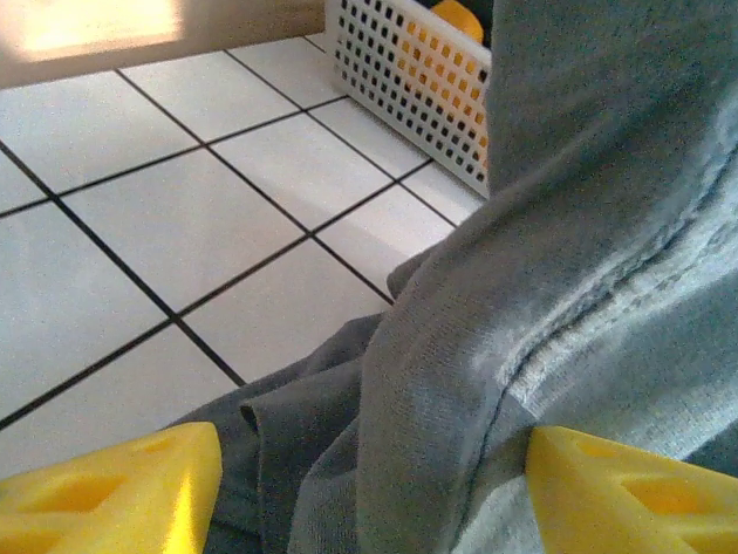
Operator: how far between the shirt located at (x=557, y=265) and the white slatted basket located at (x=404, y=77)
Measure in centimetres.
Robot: Estimated: 31.6 centimetres.
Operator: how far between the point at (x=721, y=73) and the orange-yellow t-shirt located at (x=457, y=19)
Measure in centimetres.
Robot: Estimated: 28.0 centimetres.
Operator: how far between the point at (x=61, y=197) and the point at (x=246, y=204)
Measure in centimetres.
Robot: Estimated: 9.9 centimetres.
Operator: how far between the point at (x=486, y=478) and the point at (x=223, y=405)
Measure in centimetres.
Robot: Estimated: 14.7 centimetres.
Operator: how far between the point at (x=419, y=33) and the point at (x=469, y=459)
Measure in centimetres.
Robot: Estimated: 30.8 centimetres.
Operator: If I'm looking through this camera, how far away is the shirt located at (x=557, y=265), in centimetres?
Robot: I'd estimate 7.2 centimetres.
